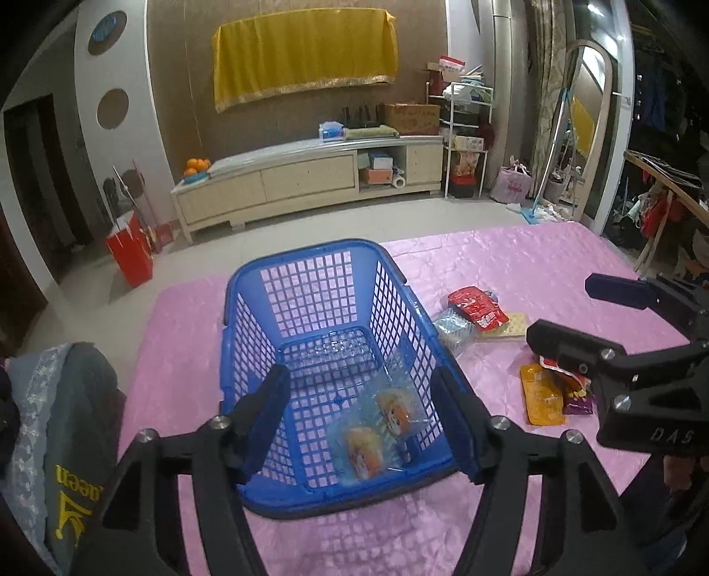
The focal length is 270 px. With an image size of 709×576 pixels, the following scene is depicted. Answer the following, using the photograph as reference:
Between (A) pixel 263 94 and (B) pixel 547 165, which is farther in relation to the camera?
(B) pixel 547 165

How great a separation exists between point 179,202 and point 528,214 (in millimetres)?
2208

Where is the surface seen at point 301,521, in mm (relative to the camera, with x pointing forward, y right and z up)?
(195, -56, -221)

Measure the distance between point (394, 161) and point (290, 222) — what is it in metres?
0.77

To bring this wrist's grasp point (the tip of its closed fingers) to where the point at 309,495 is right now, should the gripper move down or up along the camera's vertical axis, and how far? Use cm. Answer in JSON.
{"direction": "down", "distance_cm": 8.1}

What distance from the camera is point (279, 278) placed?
312 millimetres

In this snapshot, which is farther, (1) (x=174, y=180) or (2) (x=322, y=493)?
(1) (x=174, y=180)

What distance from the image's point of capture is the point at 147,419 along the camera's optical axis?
0.27 m

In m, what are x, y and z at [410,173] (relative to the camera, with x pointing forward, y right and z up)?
(1.576, 0.325, 0.779)

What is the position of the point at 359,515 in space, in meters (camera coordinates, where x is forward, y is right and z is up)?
(0.200, 0.000, -0.212)

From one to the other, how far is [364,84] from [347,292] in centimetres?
166.1

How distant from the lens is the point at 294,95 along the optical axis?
4.370 feet

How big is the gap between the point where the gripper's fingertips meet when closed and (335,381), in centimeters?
20.3

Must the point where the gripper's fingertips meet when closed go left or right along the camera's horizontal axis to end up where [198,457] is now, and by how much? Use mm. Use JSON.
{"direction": "left", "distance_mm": 44}

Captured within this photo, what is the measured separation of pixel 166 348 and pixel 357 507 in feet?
1.30

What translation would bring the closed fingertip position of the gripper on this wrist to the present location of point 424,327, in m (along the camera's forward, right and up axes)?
(0.087, 0.054, 0.010)

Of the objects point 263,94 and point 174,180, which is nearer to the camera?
point 263,94

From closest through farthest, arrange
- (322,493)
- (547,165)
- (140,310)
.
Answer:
(322,493) < (140,310) < (547,165)

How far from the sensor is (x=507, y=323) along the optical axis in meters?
0.35

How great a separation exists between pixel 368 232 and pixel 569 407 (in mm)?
1256

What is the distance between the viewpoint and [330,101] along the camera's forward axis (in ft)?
4.66

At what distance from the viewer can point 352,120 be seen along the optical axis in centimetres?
151.7

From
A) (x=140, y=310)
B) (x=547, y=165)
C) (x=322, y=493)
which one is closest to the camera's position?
(x=322, y=493)

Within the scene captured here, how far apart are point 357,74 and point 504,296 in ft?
5.43

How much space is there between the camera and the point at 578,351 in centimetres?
8.5

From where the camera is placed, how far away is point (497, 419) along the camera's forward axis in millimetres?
73

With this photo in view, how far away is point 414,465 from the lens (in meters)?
0.23
